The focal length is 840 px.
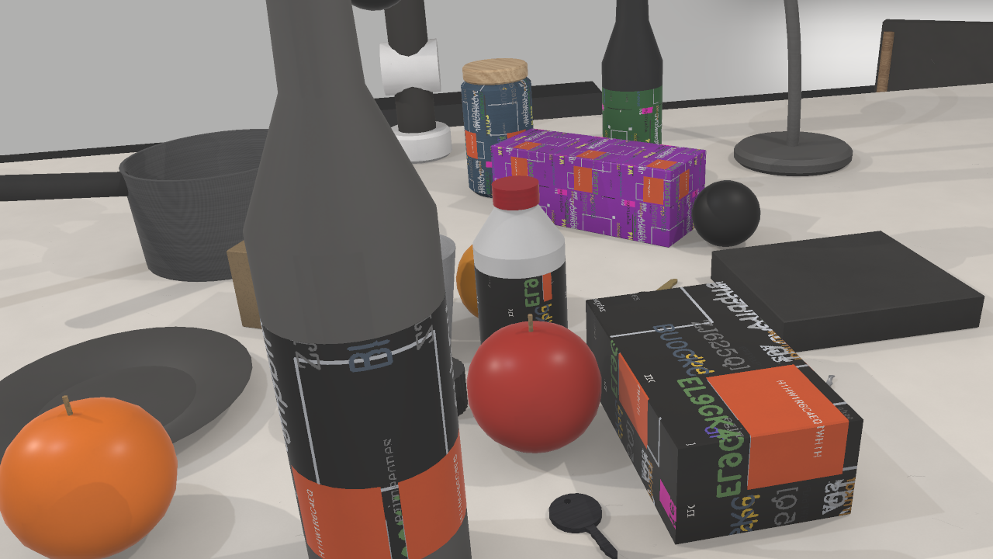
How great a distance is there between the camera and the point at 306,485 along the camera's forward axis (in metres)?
0.353

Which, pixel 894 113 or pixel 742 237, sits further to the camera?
pixel 894 113

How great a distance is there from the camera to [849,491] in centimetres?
42.2

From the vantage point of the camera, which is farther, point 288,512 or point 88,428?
point 288,512

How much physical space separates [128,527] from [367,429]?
166 mm

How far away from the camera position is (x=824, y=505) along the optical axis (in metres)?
0.423

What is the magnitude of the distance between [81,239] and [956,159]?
94.1 centimetres

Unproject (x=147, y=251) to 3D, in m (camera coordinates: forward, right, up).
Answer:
(0.771, -0.319, 0.025)

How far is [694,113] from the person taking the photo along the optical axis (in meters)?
1.183

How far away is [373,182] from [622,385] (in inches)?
9.00

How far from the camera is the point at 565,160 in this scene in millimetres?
789

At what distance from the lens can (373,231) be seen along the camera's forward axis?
30.3 centimetres

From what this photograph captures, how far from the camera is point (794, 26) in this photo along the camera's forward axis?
90.0 centimetres

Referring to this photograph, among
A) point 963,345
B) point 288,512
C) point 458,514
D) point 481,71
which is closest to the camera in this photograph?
point 458,514

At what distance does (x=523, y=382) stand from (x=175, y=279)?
1.426ft

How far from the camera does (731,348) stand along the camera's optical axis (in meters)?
0.472

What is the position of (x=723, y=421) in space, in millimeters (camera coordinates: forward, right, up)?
(410, 110, -69)
